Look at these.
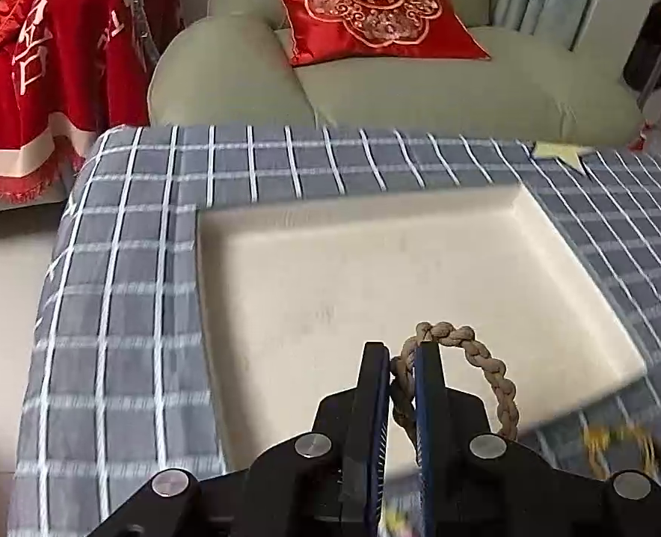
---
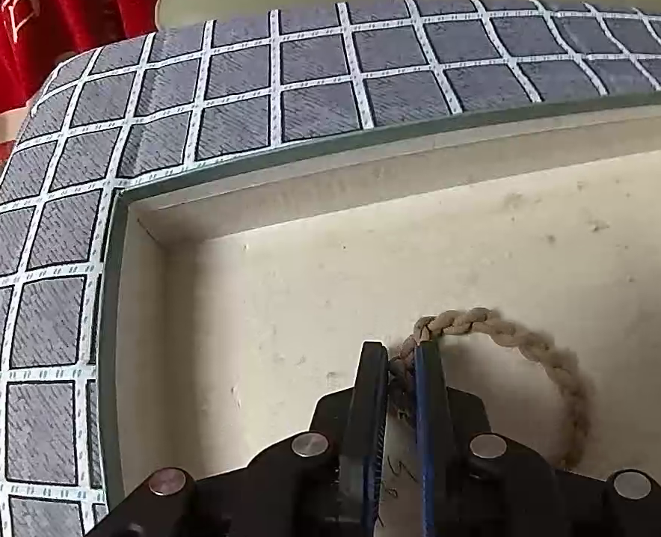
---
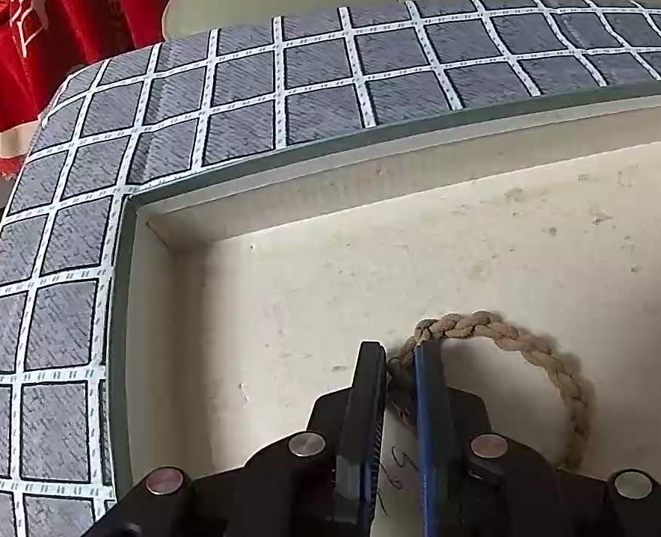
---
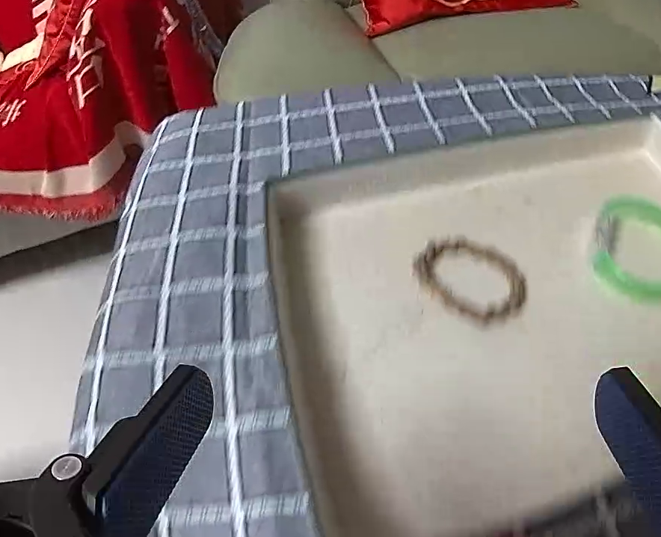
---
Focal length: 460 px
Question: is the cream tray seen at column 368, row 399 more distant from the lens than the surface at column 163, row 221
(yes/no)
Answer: No.

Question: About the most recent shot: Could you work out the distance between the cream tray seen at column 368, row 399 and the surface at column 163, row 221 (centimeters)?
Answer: 19.0

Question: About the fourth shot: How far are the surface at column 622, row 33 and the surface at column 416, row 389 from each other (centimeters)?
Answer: 77.5

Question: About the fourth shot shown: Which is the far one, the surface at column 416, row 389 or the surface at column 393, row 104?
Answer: surface at column 393, row 104

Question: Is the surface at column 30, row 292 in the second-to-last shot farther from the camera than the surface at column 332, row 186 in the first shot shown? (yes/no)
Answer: No.

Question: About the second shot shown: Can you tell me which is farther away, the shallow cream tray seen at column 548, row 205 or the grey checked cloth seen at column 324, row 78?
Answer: grey checked cloth

